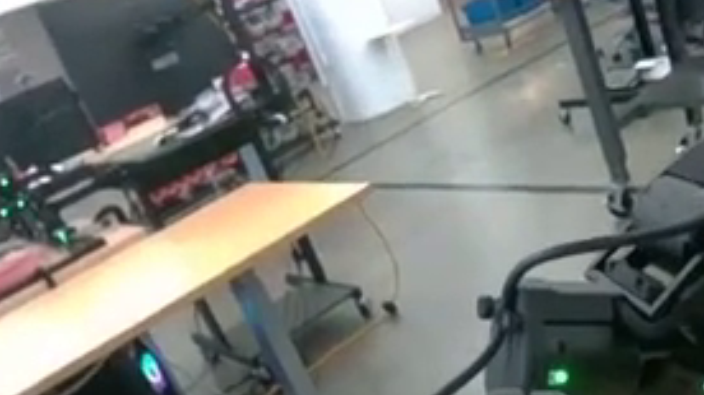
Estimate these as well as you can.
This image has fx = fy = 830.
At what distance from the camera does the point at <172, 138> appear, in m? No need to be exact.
3.01
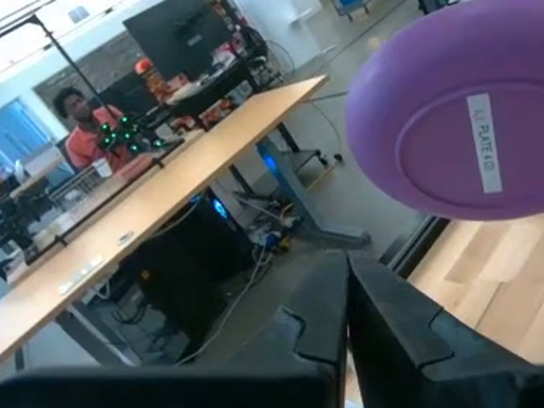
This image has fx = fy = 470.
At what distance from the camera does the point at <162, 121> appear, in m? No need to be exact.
3.00
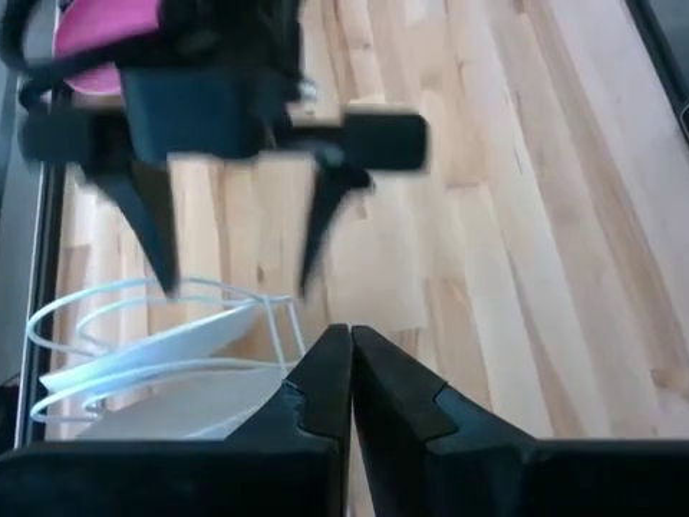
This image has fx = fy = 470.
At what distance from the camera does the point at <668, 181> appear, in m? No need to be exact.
0.47
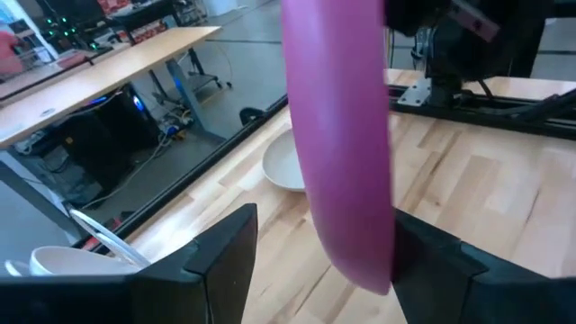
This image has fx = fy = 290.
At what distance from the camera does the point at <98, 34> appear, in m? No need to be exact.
2.43
